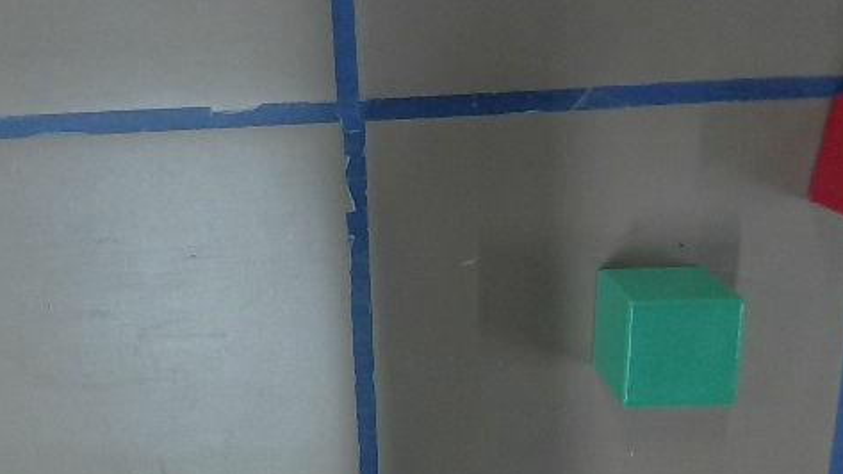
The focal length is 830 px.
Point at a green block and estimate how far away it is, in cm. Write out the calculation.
Location: (669, 323)
Edge pixels: (596, 336), (742, 336)
Span in pixels = 742 - 596 = 146 px
Real span ≈ 6.3 cm
Distance from the camera = focal length × real span / span in pixels = 830 × 6.3 / 146 = 35.8 cm
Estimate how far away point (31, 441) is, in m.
0.42
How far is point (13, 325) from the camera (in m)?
0.41
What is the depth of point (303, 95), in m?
0.37
